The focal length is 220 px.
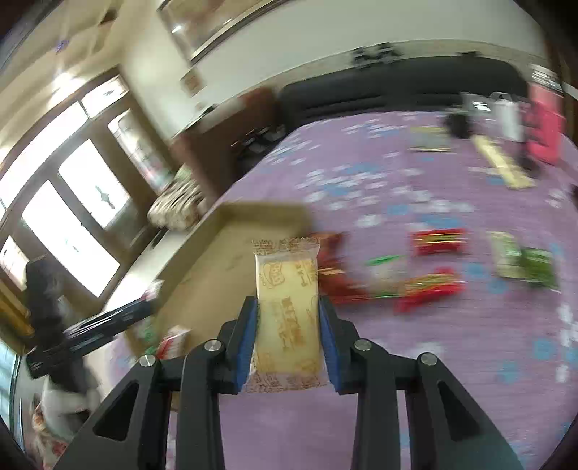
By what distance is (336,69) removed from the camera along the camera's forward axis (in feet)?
4.044

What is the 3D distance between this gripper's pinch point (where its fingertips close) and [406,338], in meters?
0.120

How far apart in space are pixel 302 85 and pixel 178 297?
1601 mm

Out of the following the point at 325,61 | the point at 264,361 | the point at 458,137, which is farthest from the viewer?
the point at 325,61

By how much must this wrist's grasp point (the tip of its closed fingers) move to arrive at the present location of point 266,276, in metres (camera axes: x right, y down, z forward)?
(-0.013, -0.018, -0.001)

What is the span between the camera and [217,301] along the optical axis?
0.286 metres

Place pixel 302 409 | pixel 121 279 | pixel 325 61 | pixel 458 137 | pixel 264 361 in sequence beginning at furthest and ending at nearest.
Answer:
pixel 121 279, pixel 325 61, pixel 458 137, pixel 302 409, pixel 264 361

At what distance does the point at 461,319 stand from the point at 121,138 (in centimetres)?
356.8

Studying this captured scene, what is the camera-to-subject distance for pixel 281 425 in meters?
0.151

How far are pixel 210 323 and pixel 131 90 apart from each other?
12.163 ft

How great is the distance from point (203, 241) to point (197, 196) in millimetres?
1519

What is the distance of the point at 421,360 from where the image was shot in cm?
6.4

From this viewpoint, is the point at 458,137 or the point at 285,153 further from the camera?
the point at 285,153

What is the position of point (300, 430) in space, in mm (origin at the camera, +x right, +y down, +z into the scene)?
(10, 161, 143)

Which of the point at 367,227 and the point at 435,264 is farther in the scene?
the point at 367,227

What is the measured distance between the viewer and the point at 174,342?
0.793 feet

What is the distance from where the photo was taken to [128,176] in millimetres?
2387

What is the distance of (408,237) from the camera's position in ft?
0.764

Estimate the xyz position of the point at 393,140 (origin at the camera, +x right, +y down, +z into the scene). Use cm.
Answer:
(22.3, -21.8, 39.3)

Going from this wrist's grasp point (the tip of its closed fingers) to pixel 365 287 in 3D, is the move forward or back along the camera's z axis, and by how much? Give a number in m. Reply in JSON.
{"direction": "forward", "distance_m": 0.069}

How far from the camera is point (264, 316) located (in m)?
0.115

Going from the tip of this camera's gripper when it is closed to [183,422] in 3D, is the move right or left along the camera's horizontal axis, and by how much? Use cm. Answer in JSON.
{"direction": "left", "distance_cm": 2.9}

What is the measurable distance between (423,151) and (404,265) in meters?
0.258

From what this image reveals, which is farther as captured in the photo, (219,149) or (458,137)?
(219,149)

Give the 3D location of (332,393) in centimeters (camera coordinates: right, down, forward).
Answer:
(3.9, 12.9, 16.0)

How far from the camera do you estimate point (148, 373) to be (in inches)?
2.18

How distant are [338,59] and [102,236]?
10.673 ft
